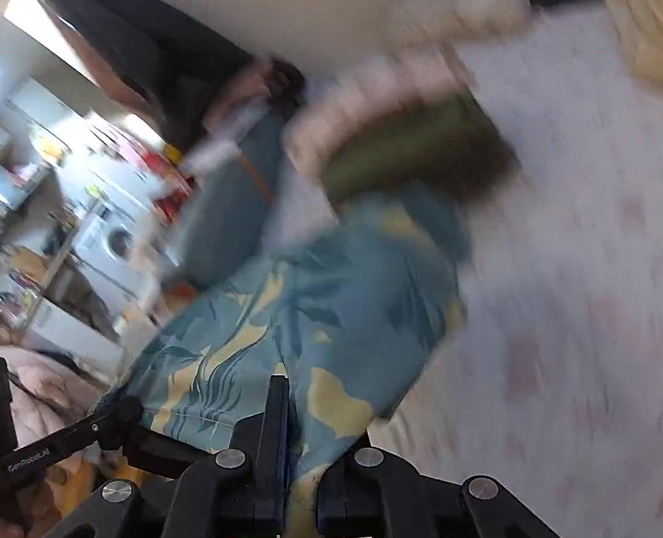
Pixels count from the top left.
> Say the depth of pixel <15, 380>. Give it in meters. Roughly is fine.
approx. 1.02m
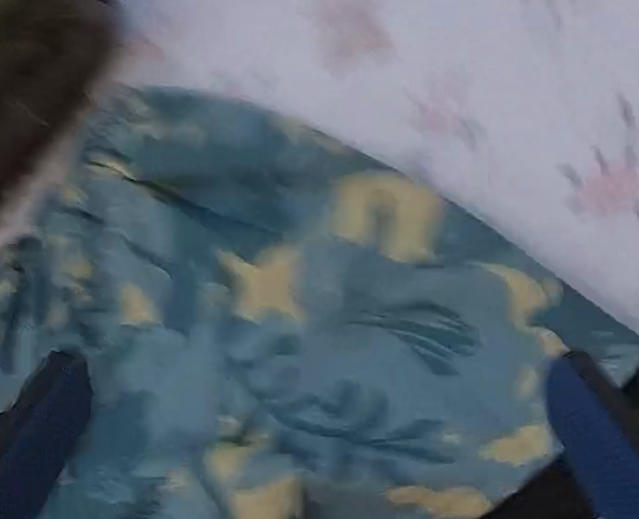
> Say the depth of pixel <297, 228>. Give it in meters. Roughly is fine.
approx. 0.27m
